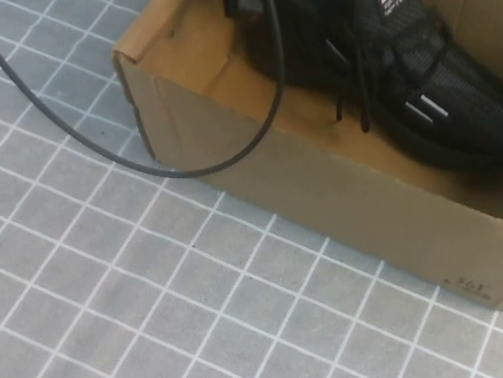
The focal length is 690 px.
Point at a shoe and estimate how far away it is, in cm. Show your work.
Pixel: (384, 53)
Opposite edges: (363, 128), (441, 19)
Size in the image = sqrt((441 - 363)^2 + (128 - 19)^2) = 134 px
Real size: about 10.5 cm
Distance = focal length * real size / size in the image = 690 * 10.5 / 134 = 54.1 cm
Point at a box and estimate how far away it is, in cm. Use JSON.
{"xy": [479, 237], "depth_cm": 44.8}
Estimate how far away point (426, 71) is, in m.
0.55
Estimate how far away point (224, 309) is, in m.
0.53
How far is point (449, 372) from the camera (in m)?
0.51
